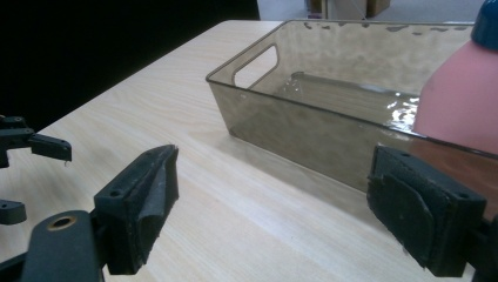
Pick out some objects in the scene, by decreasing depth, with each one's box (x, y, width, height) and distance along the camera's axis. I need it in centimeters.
translucent gray plastic bin: [207, 21, 291, 198], 31.8 cm
pink bottle: [413, 0, 85, 155], 12.9 cm

